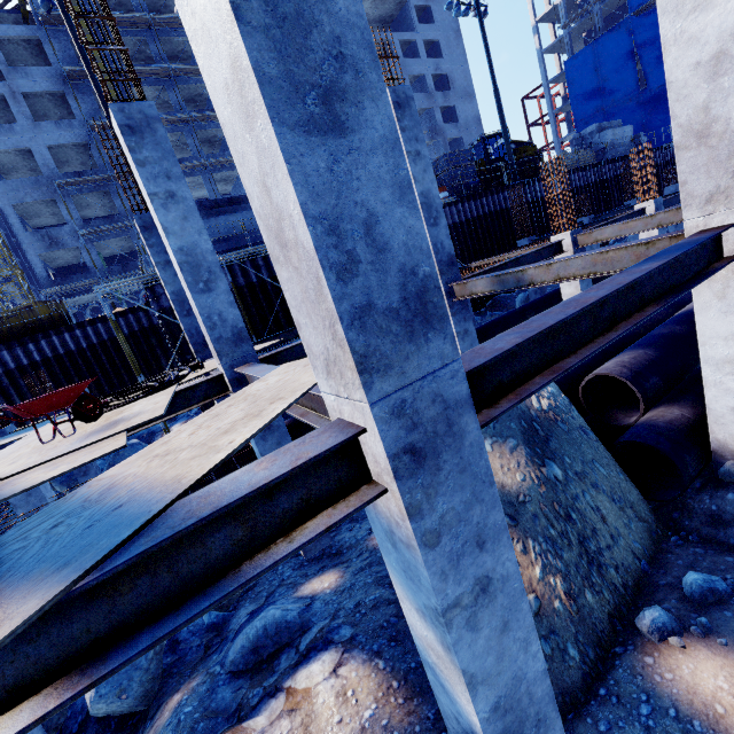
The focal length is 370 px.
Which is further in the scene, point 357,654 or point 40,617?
point 357,654

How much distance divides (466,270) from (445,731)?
40.9 ft

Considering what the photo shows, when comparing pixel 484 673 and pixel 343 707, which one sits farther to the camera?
pixel 343 707

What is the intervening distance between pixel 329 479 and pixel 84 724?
7941 mm

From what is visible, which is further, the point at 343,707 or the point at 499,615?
the point at 343,707

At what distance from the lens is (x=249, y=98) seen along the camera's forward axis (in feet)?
4.98

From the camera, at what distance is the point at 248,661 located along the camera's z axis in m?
5.53

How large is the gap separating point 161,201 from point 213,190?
35.9 meters

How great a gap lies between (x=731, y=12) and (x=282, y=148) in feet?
16.5

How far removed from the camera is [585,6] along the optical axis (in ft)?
148

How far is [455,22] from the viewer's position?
49.9m

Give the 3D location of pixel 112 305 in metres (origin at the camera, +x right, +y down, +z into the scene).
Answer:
(-20.79, -5.02, 30.03)

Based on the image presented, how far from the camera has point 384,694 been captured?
4375 mm

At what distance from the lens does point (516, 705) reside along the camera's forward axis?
2332mm

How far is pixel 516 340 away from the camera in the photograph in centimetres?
247

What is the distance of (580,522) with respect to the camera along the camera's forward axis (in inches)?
173

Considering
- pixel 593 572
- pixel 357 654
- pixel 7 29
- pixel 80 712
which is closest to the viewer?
pixel 593 572

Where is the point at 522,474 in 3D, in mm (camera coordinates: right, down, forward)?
(1851, 1277, 4371)

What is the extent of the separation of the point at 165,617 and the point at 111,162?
11666mm

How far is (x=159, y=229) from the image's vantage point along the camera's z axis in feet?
19.3

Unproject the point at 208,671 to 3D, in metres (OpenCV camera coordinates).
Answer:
(-2.47, 4.73, 5.70)

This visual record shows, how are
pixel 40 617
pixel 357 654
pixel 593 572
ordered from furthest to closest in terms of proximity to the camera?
1. pixel 357 654
2. pixel 593 572
3. pixel 40 617

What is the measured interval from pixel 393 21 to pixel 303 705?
6740 centimetres
